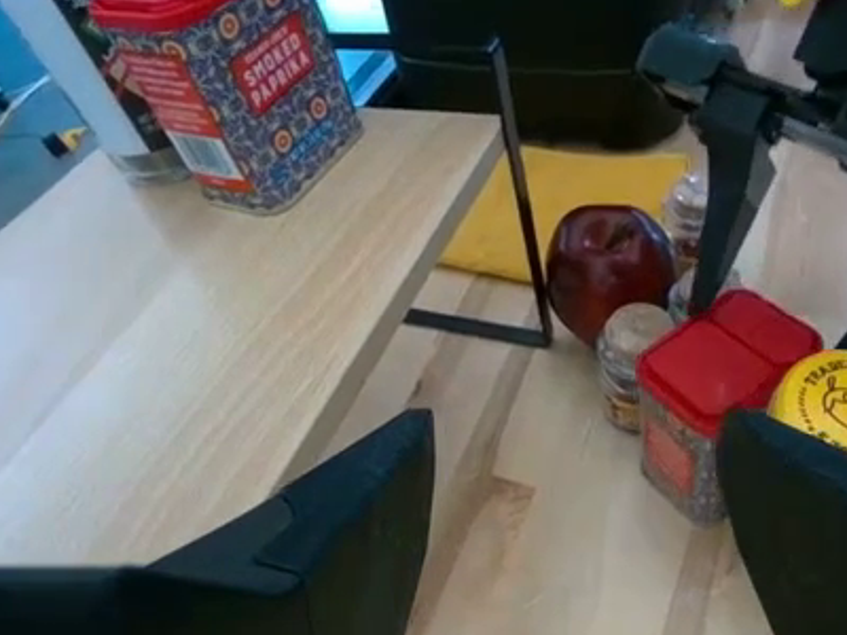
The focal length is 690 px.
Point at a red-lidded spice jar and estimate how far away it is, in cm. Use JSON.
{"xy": [727, 369], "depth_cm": 26.1}
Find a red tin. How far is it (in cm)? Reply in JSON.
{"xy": [225, 70], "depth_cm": 22.4}
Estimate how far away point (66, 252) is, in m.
0.271
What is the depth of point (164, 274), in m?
0.251
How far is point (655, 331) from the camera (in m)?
0.307
